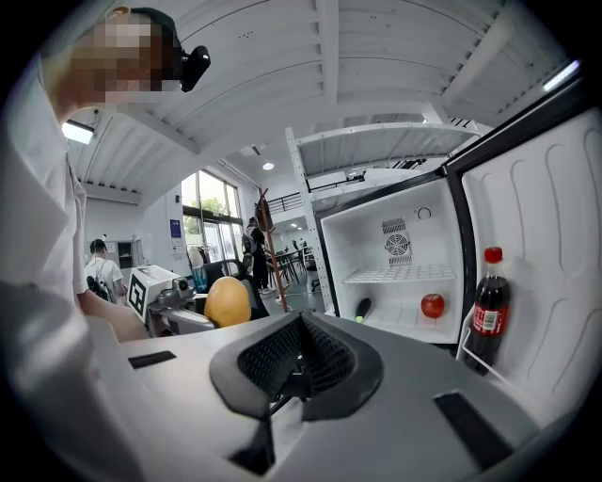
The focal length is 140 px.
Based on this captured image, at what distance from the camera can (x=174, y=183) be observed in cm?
179.0

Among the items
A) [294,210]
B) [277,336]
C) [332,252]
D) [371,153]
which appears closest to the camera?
[277,336]

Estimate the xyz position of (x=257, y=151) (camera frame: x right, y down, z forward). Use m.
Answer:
(-1.599, -3.224, 4.425)

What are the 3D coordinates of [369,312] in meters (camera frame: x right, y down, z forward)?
(0.272, 0.286, 0.514)

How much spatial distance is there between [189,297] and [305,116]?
2.04m

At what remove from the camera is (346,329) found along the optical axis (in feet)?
0.24

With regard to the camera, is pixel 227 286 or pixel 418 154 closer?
pixel 227 286

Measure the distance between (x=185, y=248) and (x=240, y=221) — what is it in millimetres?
3170

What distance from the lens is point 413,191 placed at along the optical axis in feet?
0.93

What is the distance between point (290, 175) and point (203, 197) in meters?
3.84

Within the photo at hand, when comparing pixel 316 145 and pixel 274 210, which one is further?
pixel 274 210

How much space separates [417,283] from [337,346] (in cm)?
56.3

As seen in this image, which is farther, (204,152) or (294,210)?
(294,210)

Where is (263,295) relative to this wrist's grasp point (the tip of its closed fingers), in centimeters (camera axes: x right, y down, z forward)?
(-76.5, 101.7, 259.8)

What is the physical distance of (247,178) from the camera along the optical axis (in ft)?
19.10

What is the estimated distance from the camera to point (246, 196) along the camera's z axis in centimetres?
638.0

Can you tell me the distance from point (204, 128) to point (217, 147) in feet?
1.01

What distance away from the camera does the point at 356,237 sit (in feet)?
1.96

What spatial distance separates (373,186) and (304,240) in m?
5.04

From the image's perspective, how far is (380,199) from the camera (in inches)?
13.17

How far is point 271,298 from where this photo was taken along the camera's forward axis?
2.44m

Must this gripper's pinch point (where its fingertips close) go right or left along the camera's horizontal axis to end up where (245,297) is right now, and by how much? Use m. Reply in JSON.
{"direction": "left", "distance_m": 0.070}

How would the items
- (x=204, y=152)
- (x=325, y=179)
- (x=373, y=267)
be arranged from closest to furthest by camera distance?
(x=373, y=267) → (x=204, y=152) → (x=325, y=179)

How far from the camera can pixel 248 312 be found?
0.579 ft

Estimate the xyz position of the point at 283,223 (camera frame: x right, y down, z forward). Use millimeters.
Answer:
(-834, -815, 6259)

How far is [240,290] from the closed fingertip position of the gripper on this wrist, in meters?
0.11

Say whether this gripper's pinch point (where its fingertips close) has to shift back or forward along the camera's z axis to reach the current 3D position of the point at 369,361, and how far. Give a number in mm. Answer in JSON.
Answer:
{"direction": "back", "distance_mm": 63}
